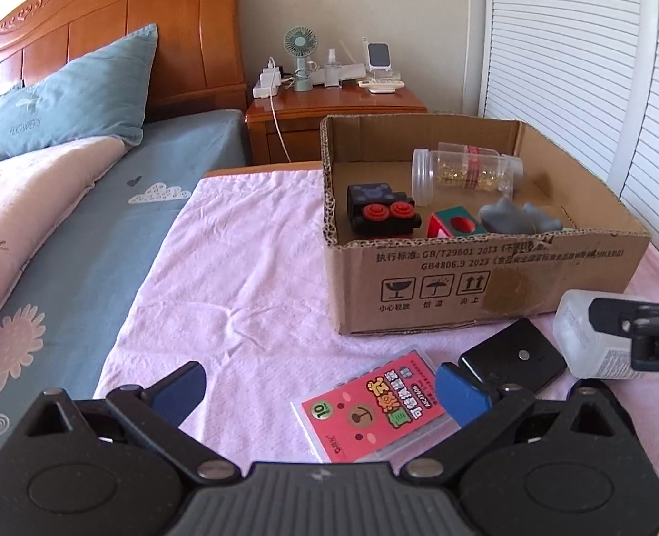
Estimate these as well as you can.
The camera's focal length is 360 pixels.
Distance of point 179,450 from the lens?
0.063 meters

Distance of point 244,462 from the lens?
0.172 meters

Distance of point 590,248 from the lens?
0.190 meters

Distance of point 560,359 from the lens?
0.198 meters

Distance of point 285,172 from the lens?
0.422 meters

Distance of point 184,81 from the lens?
0.923 meters

